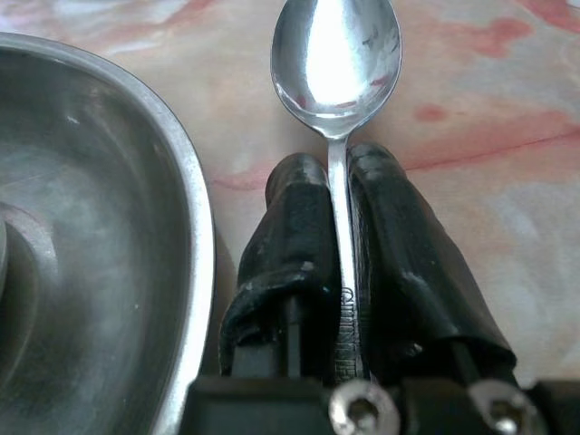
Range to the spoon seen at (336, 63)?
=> I'd estimate 4.2 inches.
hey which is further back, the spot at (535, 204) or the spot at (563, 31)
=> My answer is the spot at (563, 31).
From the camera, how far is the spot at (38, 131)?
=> Approximately 4.6 inches.
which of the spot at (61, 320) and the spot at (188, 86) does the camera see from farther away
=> Looks like the spot at (188, 86).
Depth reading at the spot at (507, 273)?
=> Close to 4.0 inches.
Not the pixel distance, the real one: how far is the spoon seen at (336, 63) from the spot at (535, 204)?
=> ~3.0 inches
